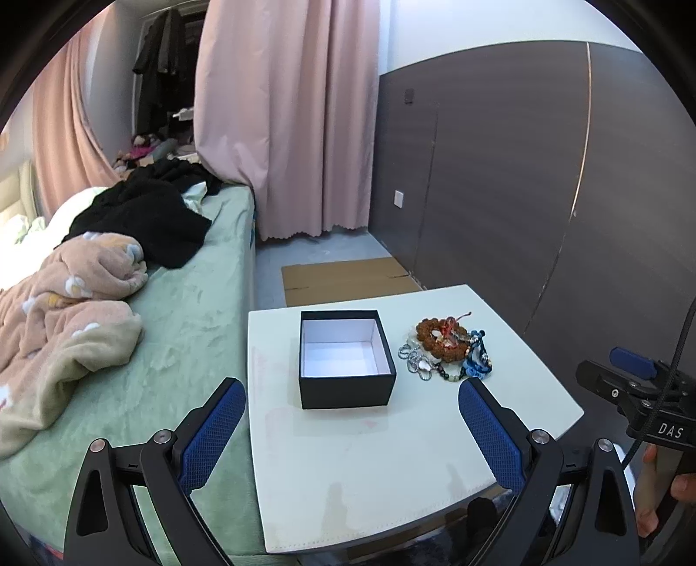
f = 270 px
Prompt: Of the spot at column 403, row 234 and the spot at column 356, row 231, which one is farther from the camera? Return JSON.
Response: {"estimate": "spot at column 356, row 231"}

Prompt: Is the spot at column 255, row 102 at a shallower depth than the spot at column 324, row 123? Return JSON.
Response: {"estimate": true}

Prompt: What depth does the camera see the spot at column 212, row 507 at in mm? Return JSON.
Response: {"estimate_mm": 174}

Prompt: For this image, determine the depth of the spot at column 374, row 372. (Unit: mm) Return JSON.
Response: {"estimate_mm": 340}

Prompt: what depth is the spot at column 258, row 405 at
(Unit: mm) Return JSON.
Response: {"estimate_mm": 282}

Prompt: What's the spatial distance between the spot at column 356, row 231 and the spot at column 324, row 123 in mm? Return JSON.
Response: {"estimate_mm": 827}

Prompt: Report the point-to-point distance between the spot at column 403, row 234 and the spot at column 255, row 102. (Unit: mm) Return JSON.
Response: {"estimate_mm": 1100}

